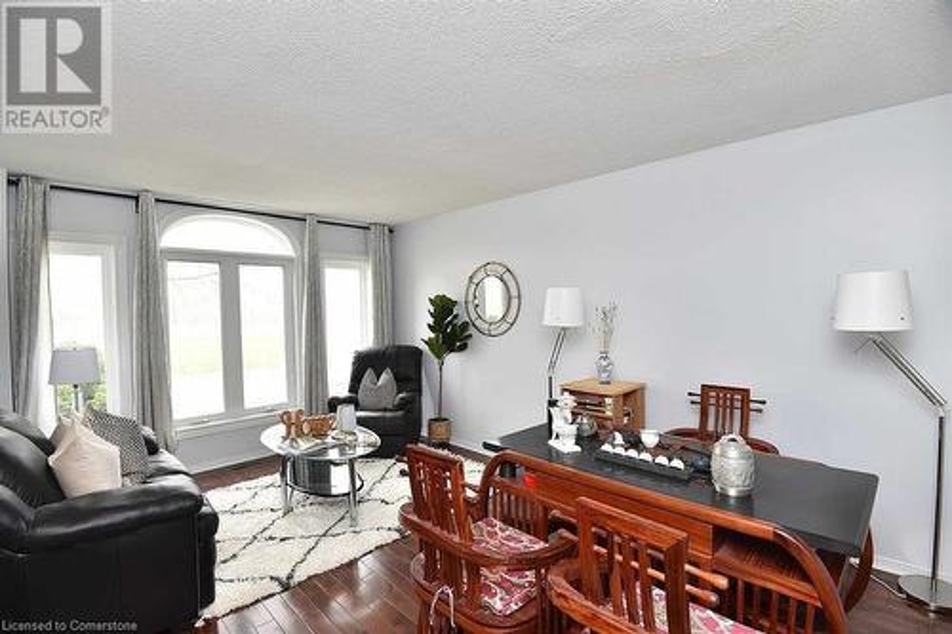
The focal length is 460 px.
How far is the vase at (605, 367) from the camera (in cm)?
351.6
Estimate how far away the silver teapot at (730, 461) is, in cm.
163.9
